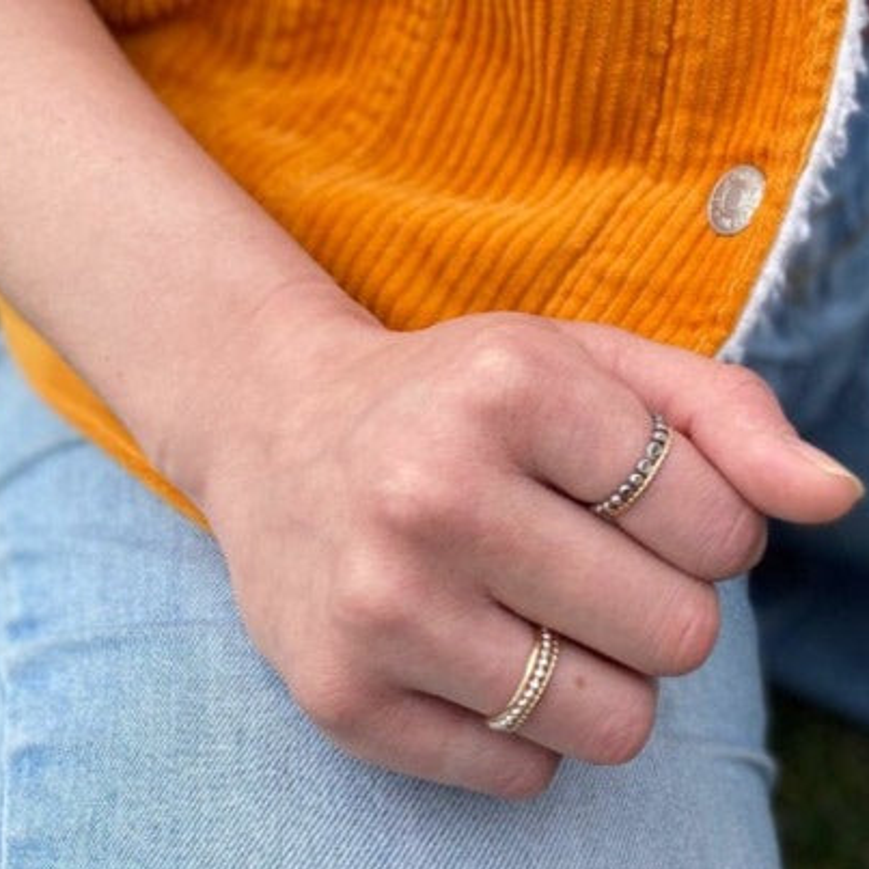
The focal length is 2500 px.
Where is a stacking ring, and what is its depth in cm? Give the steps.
Location: (529, 682)
Edges: (505, 729), (555, 632)
Apparent size = sqrt((555 - 505)^2 + (729 - 632)^2) = 109 px
Real size: about 1.7 cm
Distance = focal length * real size / apparent size = 2500 * 1.7 / 109 = 39.0 cm
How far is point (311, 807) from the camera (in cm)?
42.8
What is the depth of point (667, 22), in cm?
43.0
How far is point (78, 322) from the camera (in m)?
0.431
